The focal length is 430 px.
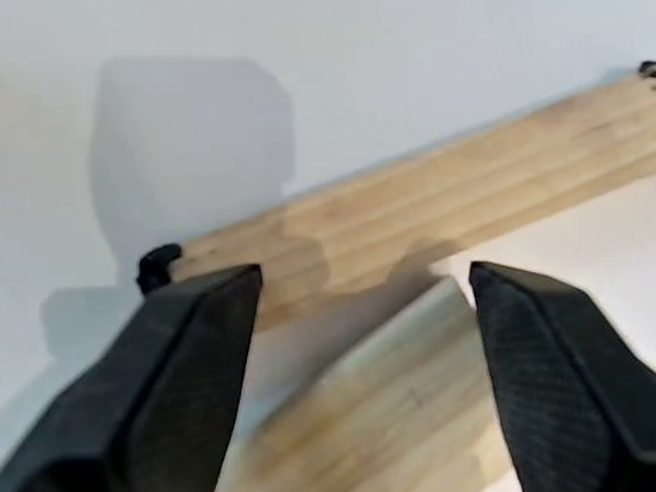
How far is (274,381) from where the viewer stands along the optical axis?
112mm

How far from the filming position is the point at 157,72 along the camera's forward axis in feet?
0.382

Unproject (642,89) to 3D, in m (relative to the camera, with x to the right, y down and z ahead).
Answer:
(0.087, -0.043, 0.115)

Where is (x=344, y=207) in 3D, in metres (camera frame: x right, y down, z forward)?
(0.004, -0.010, 0.108)

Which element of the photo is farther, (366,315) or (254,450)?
(366,315)

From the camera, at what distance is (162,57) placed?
0.383 ft

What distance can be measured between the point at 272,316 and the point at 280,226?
2.2 centimetres

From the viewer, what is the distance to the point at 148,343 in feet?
0.206

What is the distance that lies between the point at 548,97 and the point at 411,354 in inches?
3.35

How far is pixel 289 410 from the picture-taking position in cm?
9.7

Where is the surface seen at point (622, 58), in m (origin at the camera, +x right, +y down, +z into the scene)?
(0.088, -0.056, 0.125)

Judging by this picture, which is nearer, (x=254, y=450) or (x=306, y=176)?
(x=254, y=450)

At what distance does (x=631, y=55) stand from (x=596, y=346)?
0.111 metres

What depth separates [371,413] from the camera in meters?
0.096

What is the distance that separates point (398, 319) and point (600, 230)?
0.222ft

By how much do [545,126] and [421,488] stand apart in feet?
0.316

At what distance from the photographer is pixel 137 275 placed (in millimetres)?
110

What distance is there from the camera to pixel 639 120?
0.370 feet

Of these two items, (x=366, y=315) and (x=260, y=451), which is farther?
(x=366, y=315)

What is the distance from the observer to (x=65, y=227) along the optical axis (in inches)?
4.33
